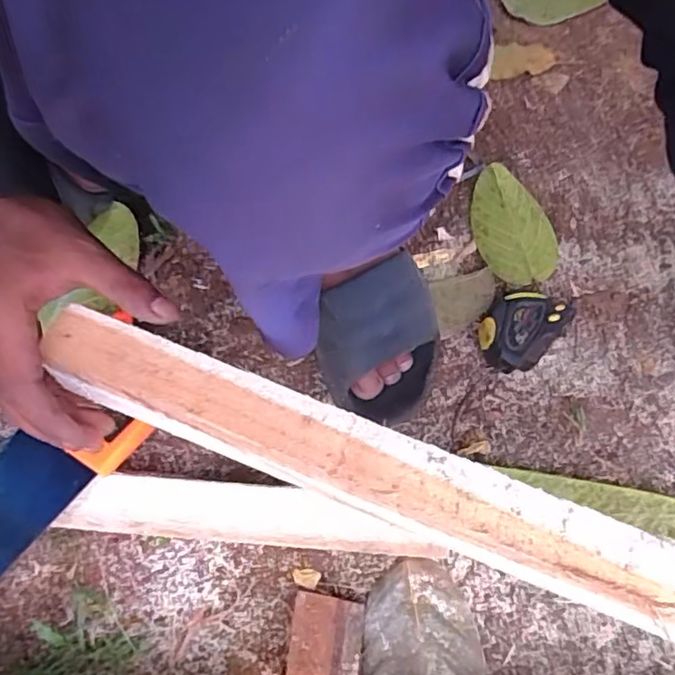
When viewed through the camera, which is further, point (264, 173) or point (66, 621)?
point (66, 621)

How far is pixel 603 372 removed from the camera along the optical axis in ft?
1.835

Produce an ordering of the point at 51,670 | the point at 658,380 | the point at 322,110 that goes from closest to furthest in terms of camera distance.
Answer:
the point at 322,110
the point at 51,670
the point at 658,380

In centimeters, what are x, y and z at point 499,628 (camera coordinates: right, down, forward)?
(13.7, 24.6, 48.3)

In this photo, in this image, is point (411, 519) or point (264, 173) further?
point (411, 519)

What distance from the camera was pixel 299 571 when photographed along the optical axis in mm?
506

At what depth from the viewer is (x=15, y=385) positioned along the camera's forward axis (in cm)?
31.8

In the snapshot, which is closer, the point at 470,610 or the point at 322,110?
the point at 322,110

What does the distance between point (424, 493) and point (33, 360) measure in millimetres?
221

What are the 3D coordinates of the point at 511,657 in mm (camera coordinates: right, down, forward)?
(145, 267, 475)

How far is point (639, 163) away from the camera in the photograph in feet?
2.095

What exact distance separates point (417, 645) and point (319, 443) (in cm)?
26.4

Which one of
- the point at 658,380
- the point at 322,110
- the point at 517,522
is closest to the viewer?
the point at 322,110

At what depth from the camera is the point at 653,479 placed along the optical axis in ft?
1.722

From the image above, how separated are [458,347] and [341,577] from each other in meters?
0.239

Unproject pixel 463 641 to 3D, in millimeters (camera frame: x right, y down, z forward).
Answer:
(106, 254, 479)

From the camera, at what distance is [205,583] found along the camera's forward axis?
19.84 inches

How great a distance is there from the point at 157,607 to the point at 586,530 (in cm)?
36.7

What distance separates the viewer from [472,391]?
55.6 cm

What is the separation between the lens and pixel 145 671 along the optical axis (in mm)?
480

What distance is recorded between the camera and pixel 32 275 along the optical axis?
33.3cm

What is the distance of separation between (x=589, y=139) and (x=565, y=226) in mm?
116

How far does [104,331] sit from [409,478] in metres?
0.190
